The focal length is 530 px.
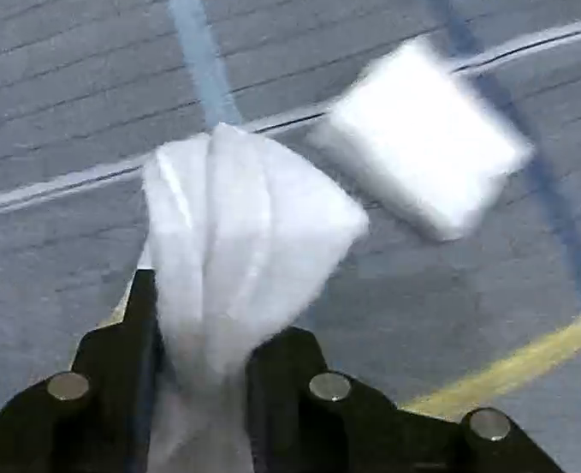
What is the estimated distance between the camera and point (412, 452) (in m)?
0.07

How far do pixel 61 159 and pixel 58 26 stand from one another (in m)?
0.06

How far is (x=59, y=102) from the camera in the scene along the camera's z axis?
0.18 metres

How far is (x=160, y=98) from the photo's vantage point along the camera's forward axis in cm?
18.3

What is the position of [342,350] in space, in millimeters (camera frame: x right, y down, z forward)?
(16, 35, 156)

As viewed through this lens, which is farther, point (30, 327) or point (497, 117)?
point (497, 117)

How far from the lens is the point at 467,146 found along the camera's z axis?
0.17 meters

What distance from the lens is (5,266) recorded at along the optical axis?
16.2 centimetres

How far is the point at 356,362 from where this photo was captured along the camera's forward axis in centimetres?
15.5

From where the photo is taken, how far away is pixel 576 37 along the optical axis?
0.20m

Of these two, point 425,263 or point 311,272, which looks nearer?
point 311,272

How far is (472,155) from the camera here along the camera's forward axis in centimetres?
16.5

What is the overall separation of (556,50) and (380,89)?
93 millimetres

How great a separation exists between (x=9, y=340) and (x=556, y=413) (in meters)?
0.18

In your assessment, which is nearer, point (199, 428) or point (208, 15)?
point (199, 428)

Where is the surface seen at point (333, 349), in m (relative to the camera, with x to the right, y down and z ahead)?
(0.013, 0.034, 0.156)

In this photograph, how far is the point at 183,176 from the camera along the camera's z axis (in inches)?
4.52

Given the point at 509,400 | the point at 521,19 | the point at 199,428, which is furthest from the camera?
the point at 521,19

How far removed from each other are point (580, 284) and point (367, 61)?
11.3cm

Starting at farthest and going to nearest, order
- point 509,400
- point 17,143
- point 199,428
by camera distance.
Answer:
point 17,143
point 509,400
point 199,428

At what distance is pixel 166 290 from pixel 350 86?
0.373 feet

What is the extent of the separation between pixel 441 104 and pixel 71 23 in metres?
0.15

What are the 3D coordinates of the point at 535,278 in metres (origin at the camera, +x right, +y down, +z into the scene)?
(0.082, 0.017, 0.163)
